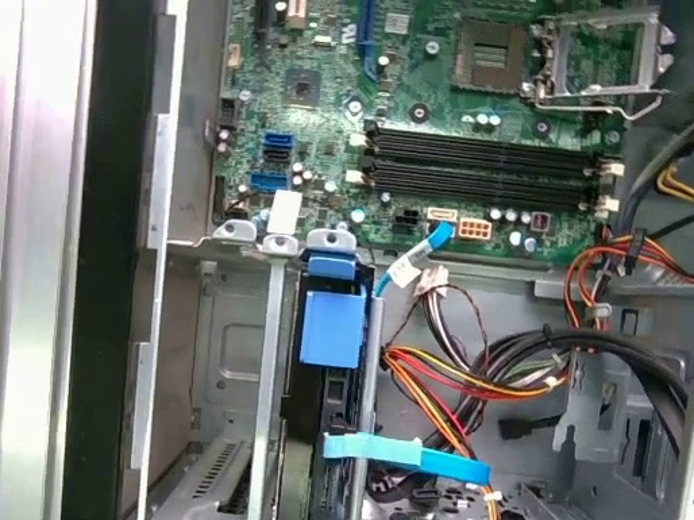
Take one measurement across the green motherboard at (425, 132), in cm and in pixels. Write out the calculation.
Physical size: about 24.4 cm
Edge pixels: (218, 132), (623, 132)
Apparent size = 623 - 218 = 405 px
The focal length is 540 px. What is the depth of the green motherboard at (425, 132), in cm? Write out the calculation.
Distance from the camera = focal length * physical size / apparent size = 540 * 24.4 / 405 = 32.5 cm
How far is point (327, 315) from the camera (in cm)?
19.0
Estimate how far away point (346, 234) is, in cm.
18.7
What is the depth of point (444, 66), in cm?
32.1
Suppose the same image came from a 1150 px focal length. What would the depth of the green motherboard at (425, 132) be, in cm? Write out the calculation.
Distance from the camera = focal length * physical size / apparent size = 1150 * 24.4 / 405 = 69.3 cm
